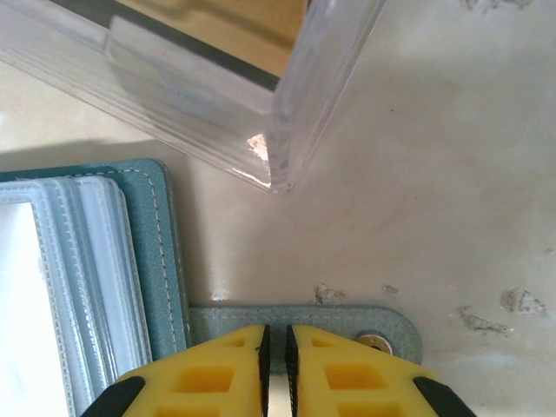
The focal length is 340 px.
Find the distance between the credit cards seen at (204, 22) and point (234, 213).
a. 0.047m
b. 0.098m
a
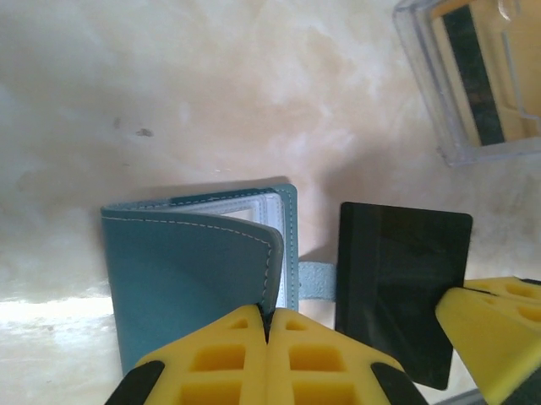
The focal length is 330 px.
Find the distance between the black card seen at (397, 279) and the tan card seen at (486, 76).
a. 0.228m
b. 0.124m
b
